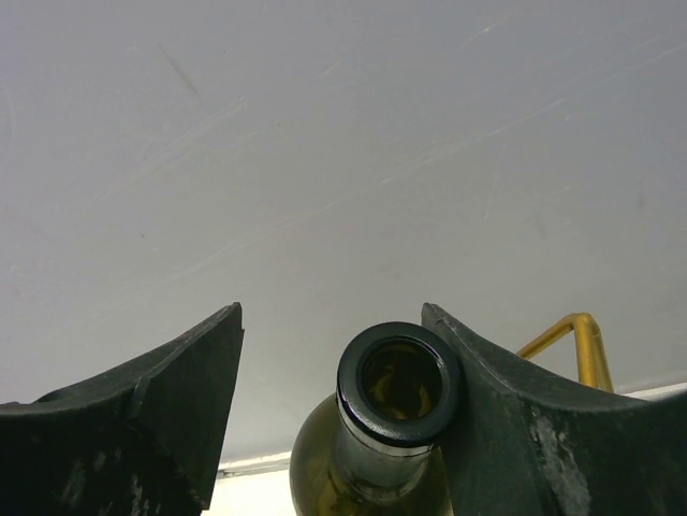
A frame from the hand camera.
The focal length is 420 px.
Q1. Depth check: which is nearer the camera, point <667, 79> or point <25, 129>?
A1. Point <667, 79>

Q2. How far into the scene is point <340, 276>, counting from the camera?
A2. 24.8cm

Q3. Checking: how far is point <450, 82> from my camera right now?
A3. 16.6cm

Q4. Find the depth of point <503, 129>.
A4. 17.8cm

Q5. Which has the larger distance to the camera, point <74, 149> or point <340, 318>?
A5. Point <340, 318>

